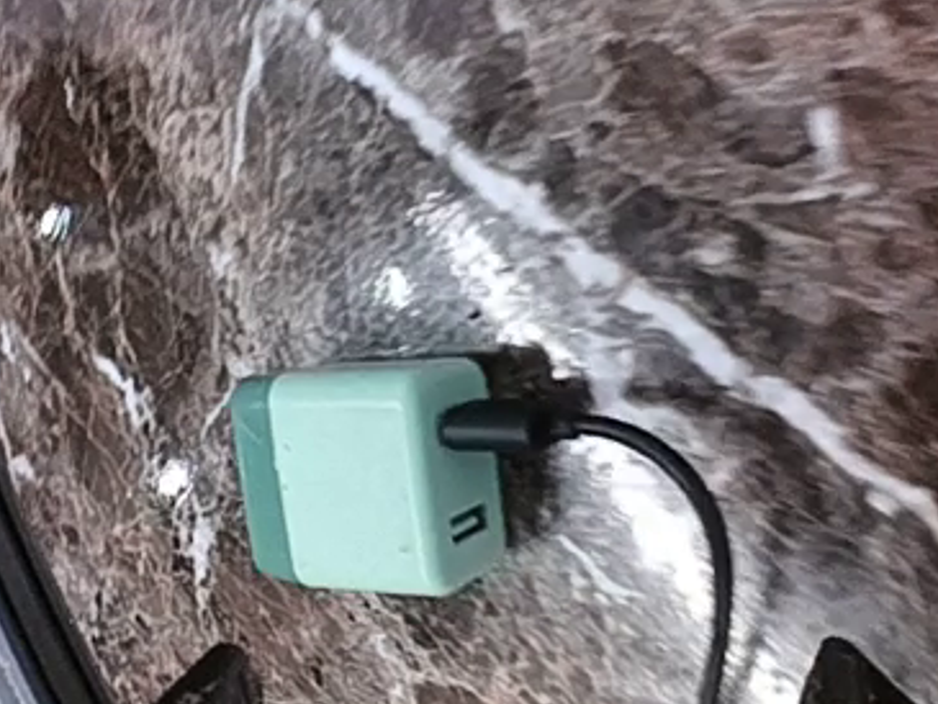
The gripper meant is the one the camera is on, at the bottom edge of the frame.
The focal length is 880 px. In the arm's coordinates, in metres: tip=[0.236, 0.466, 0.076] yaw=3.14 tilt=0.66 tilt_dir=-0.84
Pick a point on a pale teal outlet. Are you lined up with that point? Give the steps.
Pale teal outlet: at (363, 502)
Going straight down, the gripper lands at: (682, 553)
Error right in the picture ≈ -0.049 m
Error up in the picture ≈ 0.009 m
Picture right, in the arm's axes = (cos(yaw), sin(yaw)) = (cos(3.14), sin(3.14)) = (-1.000, 0.002)
Picture up, in the arm's axes = (-sin(yaw), cos(yaw)) = (-0.002, -1.000)
Move = error right * picture right + error up * picture up = -0.049 * (-1.000, 0.002) + 0.009 * (-0.002, -1.000) = (0.049, -0.009) m
New position = tip + move = (0.236, 0.466) + (0.049, -0.009) = (0.285, 0.457) m
Distance to move = sqrt(0.049^2 + (-0.009)^2) = 0.050 m
Lined up (within 0.02 m)? 0.050 >= 0.02, so no
